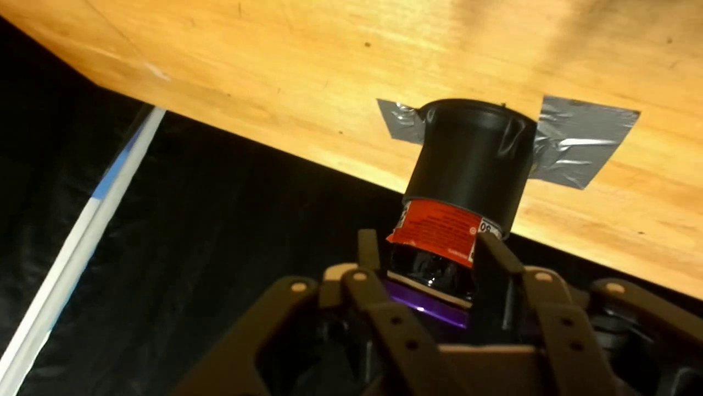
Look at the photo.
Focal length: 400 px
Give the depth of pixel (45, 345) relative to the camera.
781 millimeters.
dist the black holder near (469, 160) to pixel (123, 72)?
493 millimeters.
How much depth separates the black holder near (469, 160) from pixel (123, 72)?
271 millimeters.
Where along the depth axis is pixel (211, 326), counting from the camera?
763 millimeters.
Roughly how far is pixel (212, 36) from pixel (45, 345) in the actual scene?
779 millimeters.
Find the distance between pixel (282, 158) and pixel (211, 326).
354 millimeters.
